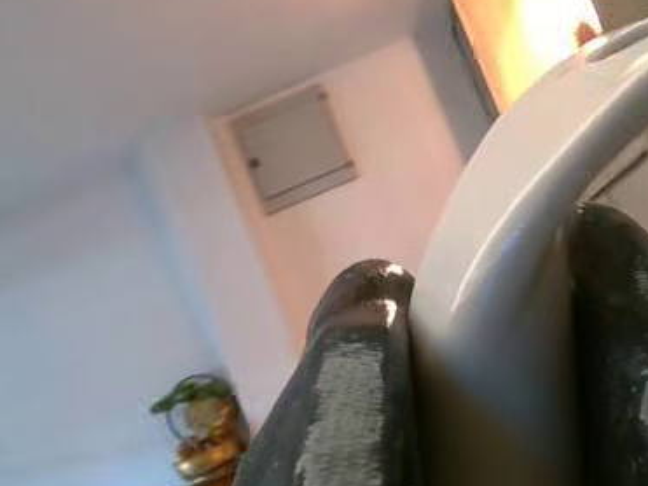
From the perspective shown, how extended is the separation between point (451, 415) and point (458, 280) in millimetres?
14

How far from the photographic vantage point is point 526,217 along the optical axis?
0.065 metres

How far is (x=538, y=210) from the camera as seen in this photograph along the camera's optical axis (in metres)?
0.065

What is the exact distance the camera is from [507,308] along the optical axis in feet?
0.217

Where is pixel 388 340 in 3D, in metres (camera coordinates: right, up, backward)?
(0.006, -0.010, -0.070)

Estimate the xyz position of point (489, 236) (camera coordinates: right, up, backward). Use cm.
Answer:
(1.6, 0.1, -6.8)

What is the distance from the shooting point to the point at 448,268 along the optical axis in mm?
73

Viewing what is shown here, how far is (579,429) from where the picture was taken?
0.070 m

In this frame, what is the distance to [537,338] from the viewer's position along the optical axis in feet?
0.220

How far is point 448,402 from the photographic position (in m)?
0.070

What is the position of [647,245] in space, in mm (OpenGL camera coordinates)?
(37, 0, -77)

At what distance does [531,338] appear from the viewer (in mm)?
67

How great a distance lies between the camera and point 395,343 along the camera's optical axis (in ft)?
0.229
